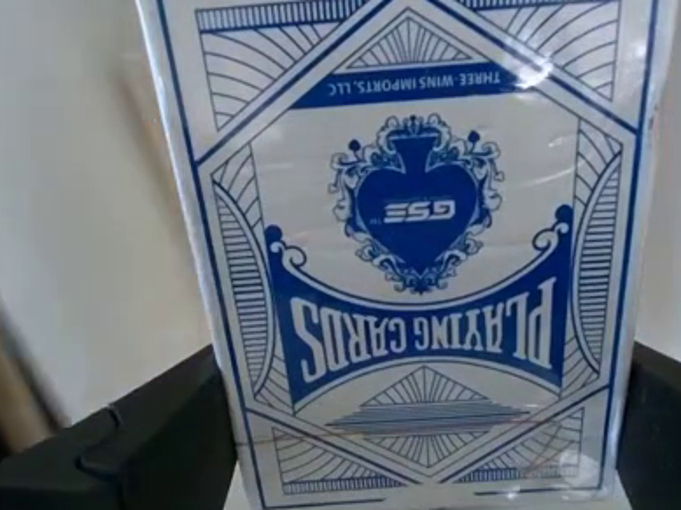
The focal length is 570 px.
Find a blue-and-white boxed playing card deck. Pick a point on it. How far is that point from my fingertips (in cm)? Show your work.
Where the fingertips would meet: pixel (423, 357), depth ≈ 11.0 cm
Blue-and-white boxed playing card deck: pixel (410, 79), depth ≈ 7.1 cm
Forward = object depth - fingertip depth = 7.1 - 11.0 = -3.9 cm
Right of the fingertips ≈ -0.5 cm
Down from the fingertips ≈ -4.1 cm
Distance = √(forward² + right² + down²) = √((-3.9)² + (-0.5)² + (-4.1)²) = 5.7 cm
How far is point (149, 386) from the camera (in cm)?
8.1
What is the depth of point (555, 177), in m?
0.076
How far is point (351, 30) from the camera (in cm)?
6.9
